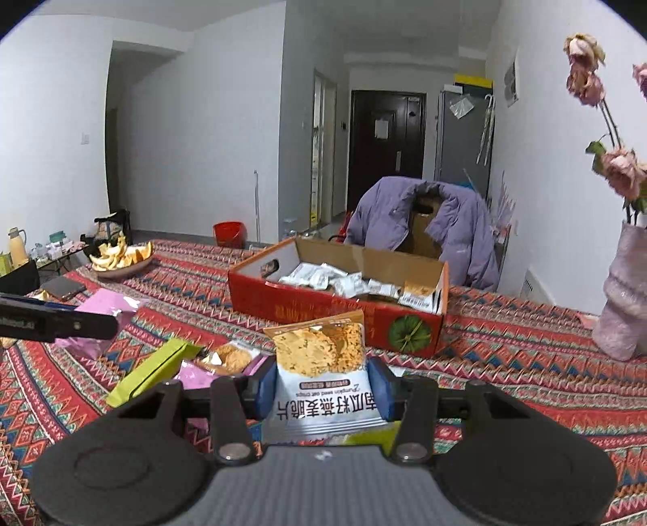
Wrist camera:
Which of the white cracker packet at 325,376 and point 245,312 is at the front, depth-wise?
The white cracker packet at 325,376.
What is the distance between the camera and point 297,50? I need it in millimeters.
Around 2360 mm.
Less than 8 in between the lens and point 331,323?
Yes.
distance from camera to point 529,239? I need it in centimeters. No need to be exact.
Around 128 cm.
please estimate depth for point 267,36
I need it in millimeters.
Around 2100 mm.
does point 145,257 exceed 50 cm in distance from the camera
Yes.
